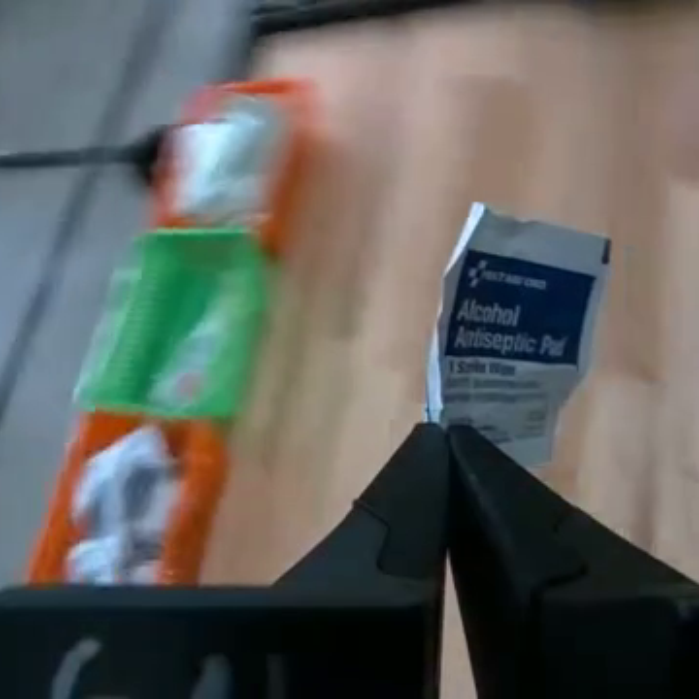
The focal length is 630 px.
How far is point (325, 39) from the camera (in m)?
0.62
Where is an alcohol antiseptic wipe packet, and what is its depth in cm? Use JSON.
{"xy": [527, 268], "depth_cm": 11.0}
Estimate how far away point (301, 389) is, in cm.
48.1
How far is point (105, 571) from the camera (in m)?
0.41
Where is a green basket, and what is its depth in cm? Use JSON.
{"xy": [167, 366], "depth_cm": 52.3}
